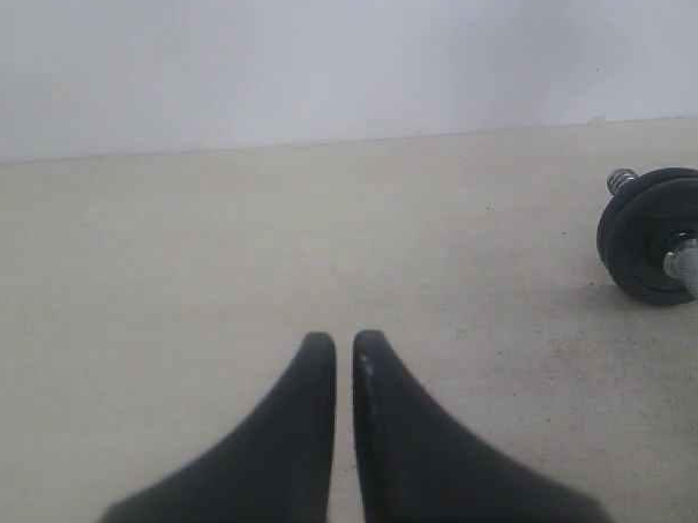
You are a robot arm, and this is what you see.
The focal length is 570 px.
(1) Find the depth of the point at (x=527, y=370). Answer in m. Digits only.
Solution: 0.362
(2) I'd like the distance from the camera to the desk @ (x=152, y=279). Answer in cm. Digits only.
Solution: 45.8
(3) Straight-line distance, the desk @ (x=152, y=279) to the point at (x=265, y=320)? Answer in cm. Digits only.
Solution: 11.2
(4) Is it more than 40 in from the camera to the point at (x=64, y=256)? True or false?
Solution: False
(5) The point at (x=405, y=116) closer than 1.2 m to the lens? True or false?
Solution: True
